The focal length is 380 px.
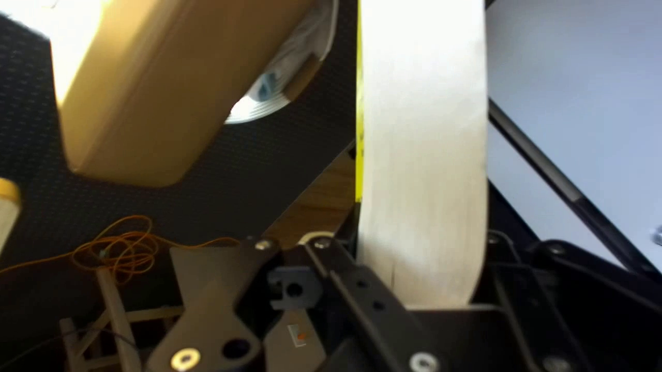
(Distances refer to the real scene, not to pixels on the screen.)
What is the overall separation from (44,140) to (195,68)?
3.325 feet

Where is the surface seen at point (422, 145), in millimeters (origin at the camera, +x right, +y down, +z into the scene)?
(28, -13, 122)

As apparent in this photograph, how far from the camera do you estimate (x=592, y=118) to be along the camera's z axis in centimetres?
113.2

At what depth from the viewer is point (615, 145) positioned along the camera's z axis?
3.584 feet

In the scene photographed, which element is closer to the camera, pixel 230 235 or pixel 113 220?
pixel 113 220

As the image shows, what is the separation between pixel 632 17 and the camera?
1055mm

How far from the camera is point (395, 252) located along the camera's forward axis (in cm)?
12.3

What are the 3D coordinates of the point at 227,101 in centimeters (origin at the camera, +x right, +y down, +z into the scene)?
(-9.8, -7.9, 35.1)

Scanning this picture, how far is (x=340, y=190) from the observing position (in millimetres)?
2180

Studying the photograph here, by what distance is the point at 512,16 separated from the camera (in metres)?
1.285

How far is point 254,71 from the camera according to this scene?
0.339 meters

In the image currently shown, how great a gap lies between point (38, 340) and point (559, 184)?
228.1cm

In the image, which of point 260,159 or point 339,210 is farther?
point 339,210

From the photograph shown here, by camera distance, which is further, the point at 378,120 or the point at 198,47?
the point at 198,47

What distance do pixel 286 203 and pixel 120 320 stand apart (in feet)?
2.803

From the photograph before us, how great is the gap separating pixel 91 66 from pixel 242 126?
996 millimetres

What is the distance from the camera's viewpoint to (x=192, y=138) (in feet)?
1.193

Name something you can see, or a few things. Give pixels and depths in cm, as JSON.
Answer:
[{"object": "yellow book", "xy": [424, 129], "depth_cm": 12.2}]
